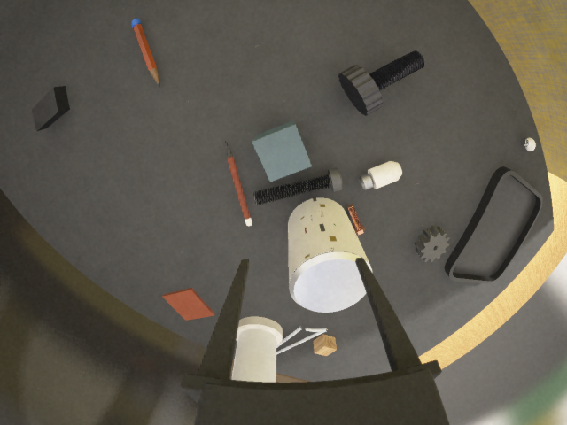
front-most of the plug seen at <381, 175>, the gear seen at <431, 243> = plug
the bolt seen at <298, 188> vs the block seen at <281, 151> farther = bolt
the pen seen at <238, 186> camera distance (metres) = 0.253
